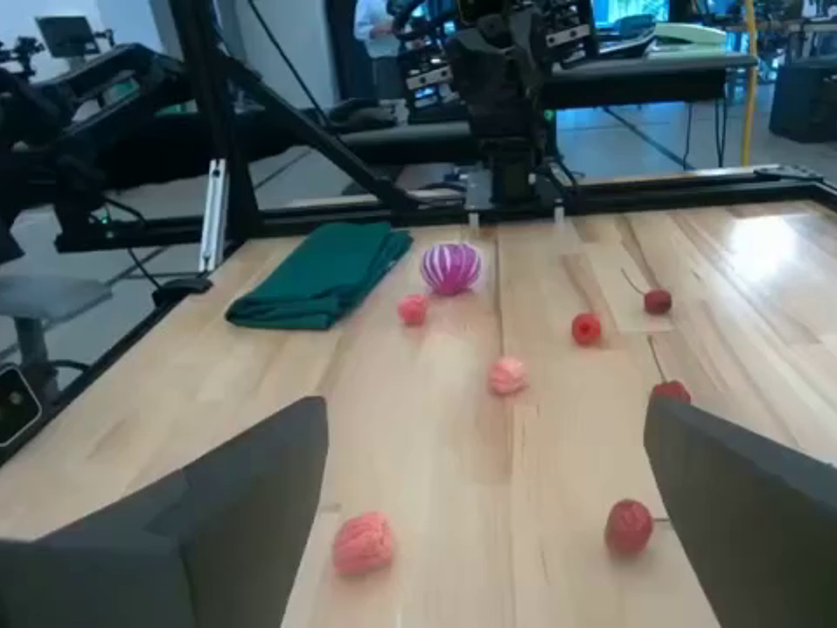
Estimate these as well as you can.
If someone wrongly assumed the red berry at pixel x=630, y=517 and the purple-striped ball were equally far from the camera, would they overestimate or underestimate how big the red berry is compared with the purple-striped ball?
Overestimate
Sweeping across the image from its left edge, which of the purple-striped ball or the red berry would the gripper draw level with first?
The purple-striped ball
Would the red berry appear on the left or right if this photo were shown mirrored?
Left
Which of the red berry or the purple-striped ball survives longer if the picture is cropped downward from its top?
The red berry
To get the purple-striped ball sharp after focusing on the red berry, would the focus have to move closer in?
No
